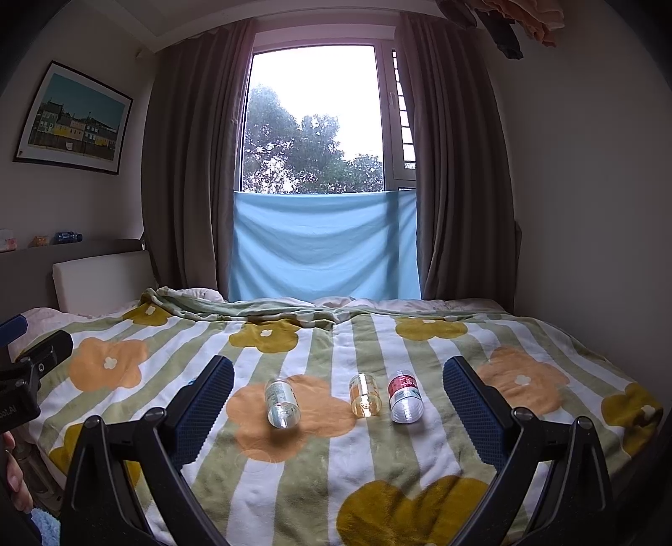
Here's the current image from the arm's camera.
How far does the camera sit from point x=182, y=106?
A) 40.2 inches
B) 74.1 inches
A
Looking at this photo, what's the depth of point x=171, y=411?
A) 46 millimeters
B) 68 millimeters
B
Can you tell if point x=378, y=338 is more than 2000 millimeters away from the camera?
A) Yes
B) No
B
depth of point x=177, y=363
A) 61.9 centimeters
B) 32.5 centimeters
A
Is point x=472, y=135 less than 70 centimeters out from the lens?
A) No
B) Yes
A
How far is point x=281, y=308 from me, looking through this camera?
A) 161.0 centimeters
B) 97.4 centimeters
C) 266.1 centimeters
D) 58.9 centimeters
B
